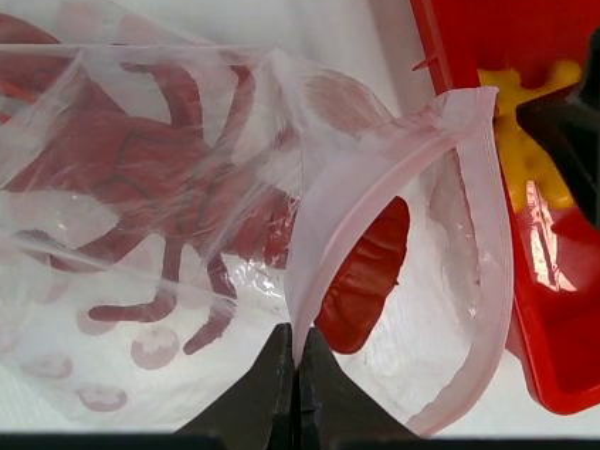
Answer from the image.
[INFO] pixel (593, 9) camera range: 14.5 inches.
[INFO] straight-line distance pixel (87, 313) to pixel (593, 233): 13.5 inches.
[INFO] pixel (23, 413) depth (from camera): 13.8 inches.
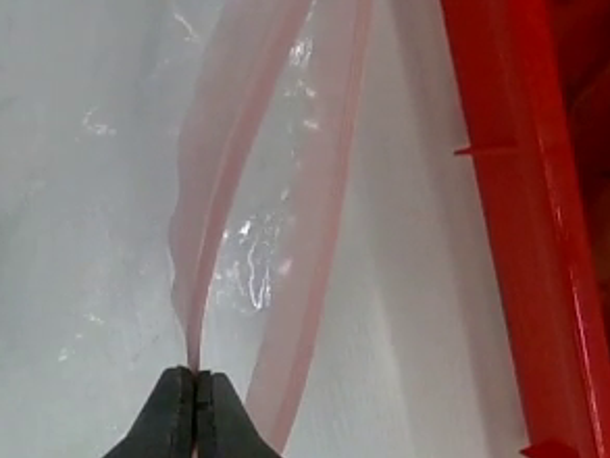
[INFO] pixel (290, 421) camera range: 13.8 inches.
[INFO] straight-line distance pixel (469, 36) to pixel (290, 421): 7.1 inches.
[INFO] pixel (265, 386) depth (from camera): 13.8 inches.
